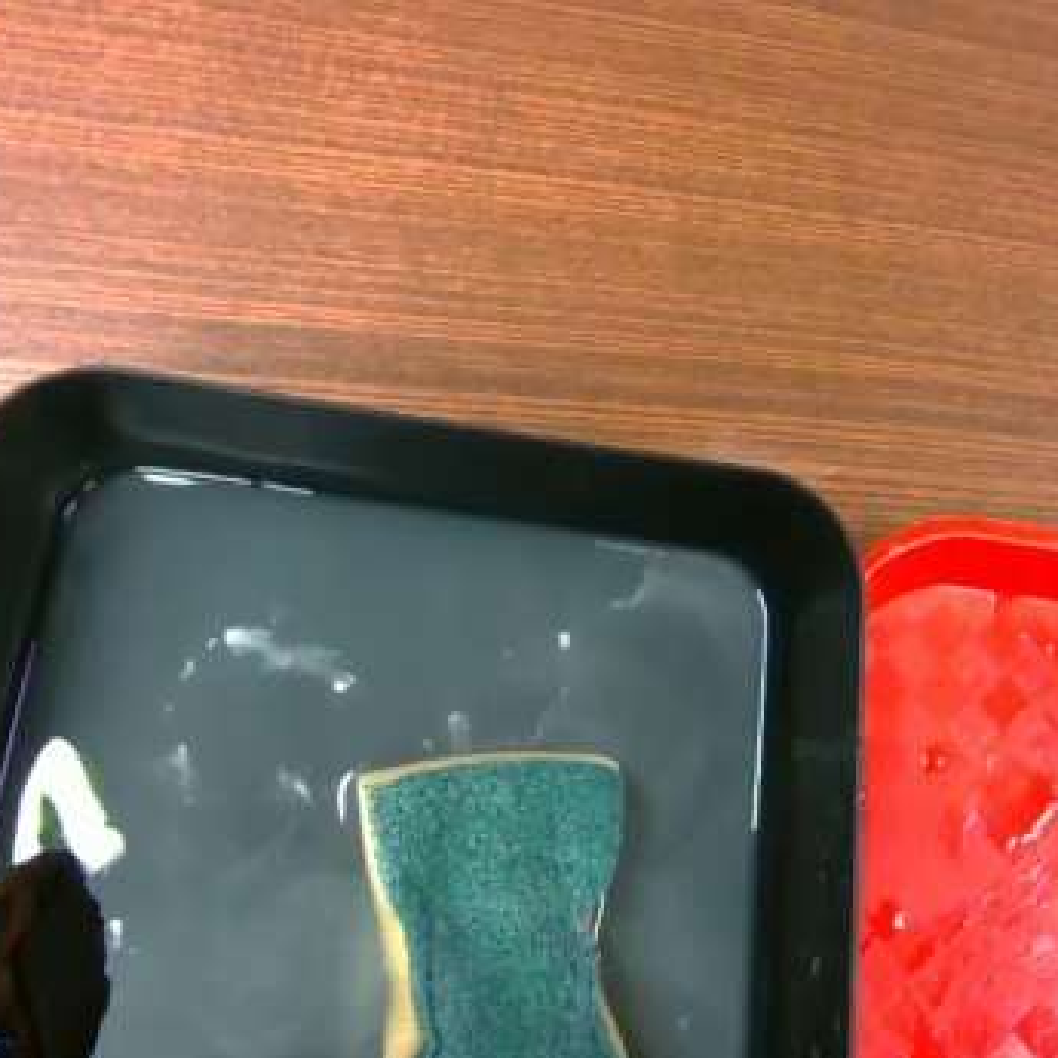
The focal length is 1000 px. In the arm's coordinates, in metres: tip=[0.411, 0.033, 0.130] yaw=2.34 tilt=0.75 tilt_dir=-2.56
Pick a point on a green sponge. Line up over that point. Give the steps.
Green sponge: at (489, 826)
Spot straight below the gripper: (492, 868)
Offset right in the image ≈ -0.001 m
Offset up in the image ≈ 0.008 m
Image right, in the arm's axes = (cos(yaw), sin(yaw)) = (cos(2.34), sin(2.34)) = (-0.696, 0.718)
Image up, in the arm's axes = (-sin(yaw), cos(yaw)) = (-0.718, -0.696)
Move = offset right × image right + offset up × image up = -0.001 × (-0.696, 0.718) + 0.008 × (-0.718, -0.696) = (-0.005, -0.006) m
New position = tip + move = (0.411, 0.033) + (-0.005, -0.006) = (0.406, 0.027) m
Distance to move = √((-0.005)² + (-0.006)²) = 0.008 m
Already lined up (within 0.02 m)? 0.008 < 0.02, so yes
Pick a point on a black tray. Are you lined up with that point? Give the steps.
Black tray: at (99, 424)
Spot straight below the gripper: (492, 868)
Offset right in the image ≈ -0.089 m
Offset up in the image ≈ 0.090 m
Image right, in the arm's axes = (cos(yaw), sin(yaw)) = (cos(2.34), sin(2.34)) = (-0.696, 0.718)
Image up, in the arm's axes = (-sin(yaw), cos(yaw)) = (-0.718, -0.696)
Move = offset right × image right + offset up × image up = -0.089 × (-0.696, 0.718) + 0.090 × (-0.718, -0.696) = (-0.003, -0.127) m
New position = tip + move = (0.411, 0.033) + (-0.003, -0.127) = (0.408, -0.094) m
Distance to move = √((-0.003)² + (-0.127)²) = 0.127 m
Lined up (within 0.02 m)? 0.127 ≥ 0.02, so no
